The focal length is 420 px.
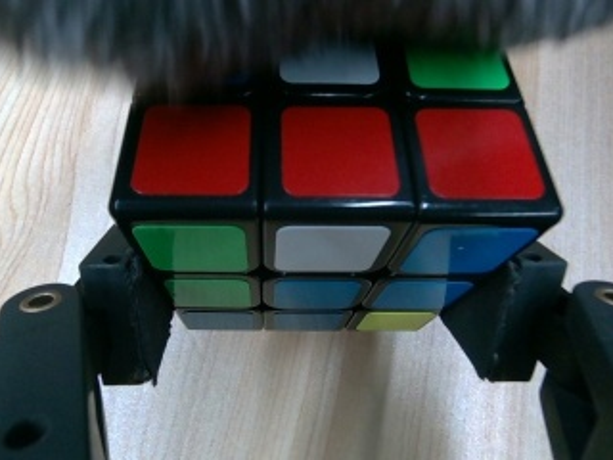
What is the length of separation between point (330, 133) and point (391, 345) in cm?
9.0

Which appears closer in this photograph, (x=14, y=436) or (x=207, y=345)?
(x=14, y=436)

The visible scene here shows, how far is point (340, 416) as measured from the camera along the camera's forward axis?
4.97 inches

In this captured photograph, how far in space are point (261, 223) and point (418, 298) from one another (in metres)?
0.042

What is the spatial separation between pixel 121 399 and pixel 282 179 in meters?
0.108

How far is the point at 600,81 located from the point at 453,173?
0.489 ft

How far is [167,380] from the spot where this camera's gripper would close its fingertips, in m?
0.072

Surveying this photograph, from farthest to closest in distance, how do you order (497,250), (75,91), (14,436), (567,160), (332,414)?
(75,91), (567,160), (332,414), (497,250), (14,436)

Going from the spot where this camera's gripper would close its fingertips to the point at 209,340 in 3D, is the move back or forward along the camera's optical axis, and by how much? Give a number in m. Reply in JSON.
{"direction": "forward", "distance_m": 0.028}

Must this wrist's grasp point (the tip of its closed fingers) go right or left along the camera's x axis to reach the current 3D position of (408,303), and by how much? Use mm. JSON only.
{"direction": "right", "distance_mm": 25}

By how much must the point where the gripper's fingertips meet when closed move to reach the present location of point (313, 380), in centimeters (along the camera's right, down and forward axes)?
(0.5, 5.2, 2.3)

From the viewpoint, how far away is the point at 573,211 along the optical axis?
14.8 cm

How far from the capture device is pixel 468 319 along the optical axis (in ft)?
0.283

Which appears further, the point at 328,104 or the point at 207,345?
the point at 207,345

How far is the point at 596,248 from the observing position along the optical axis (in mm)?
143

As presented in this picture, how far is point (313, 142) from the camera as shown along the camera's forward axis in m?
0.063

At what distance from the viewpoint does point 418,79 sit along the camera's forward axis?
6.8cm

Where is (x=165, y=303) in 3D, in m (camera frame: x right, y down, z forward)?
(-0.030, 0.016, 0.087)

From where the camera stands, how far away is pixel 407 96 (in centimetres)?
6.7

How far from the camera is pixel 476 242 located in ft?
0.220

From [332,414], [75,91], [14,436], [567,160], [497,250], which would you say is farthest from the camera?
[75,91]

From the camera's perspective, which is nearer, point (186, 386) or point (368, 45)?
point (368, 45)

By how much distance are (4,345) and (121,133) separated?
0.429 ft

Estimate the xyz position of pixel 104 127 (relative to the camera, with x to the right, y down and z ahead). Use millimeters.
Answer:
(-86, -44, 171)

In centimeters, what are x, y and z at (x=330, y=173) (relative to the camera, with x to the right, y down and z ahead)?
(0.3, -0.8, 6.1)

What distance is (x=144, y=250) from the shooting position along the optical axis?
6.6 centimetres
